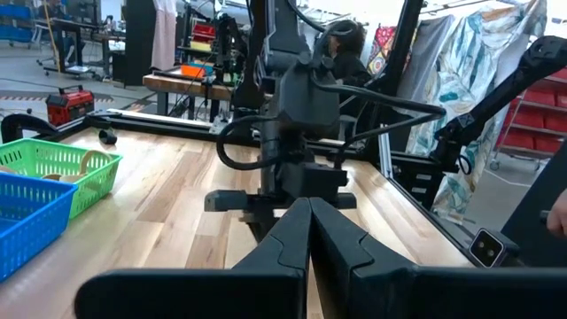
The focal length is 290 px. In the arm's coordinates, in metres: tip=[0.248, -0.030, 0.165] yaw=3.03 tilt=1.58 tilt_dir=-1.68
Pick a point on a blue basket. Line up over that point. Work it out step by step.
Blue basket: pixel (36, 199)
Going straight down, the gripper lands: below the picture
Offset right in the picture ≈ -0.283 m
Offset up in the picture ≈ 0.199 m
Picture right, in the arm's axes = (cos(yaw), sin(yaw)) = (cos(3.03), sin(3.03)) = (-0.994, 0.111)
Picture up, in the arm's axes = (-sin(yaw), cos(yaw)) = (-0.111, -0.994)
Move = offset right × picture right + offset up × picture up = -0.283 × (-0.994, 0.111) + 0.199 × (-0.111, -0.994) = (0.259, -0.229) m
New position = tip + move = (0.248, -0.030) + (0.259, -0.229) = (0.507, -0.259) m
Distance to move = √(0.259² + (-0.229)²) = 0.346 m
Lined up to begin with (within 0.02 m)? 0.346 ≥ 0.02, so no
